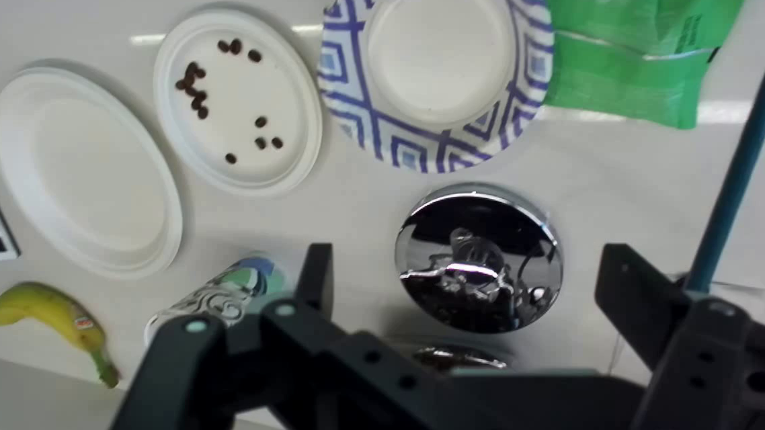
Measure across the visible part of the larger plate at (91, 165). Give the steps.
Actual size ~ 22.6 cm
Edges: (11, 81), (163, 268)
Apparent size = sqrt((163 - 11)**2 + (268 - 81)**2) = 241 px
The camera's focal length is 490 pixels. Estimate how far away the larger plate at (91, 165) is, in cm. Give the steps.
Depth = focal length * actual size / apparent size = 490 * 22.6 / 241 = 46.0 cm
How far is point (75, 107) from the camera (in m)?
0.465
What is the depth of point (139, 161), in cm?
46.6
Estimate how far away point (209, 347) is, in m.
0.102
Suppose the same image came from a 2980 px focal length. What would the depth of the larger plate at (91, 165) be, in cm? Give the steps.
Depth = focal length * actual size / apparent size = 2980 * 22.6 / 241 = 279.5 cm
